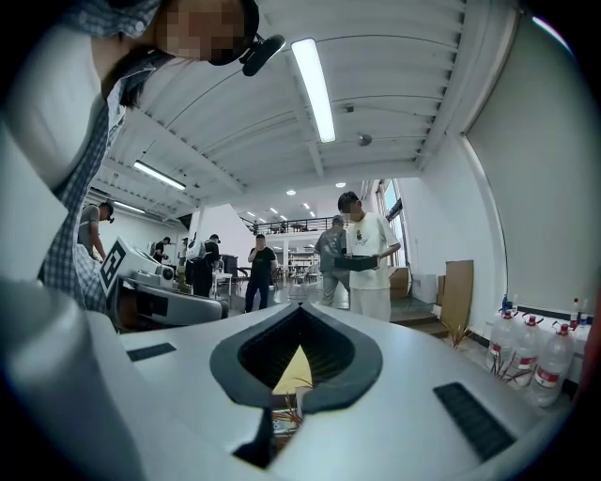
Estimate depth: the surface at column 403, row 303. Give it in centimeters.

I'd say 209cm.

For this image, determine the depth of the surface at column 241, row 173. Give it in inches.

Approximately 104in.

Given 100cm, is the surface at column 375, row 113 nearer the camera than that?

no

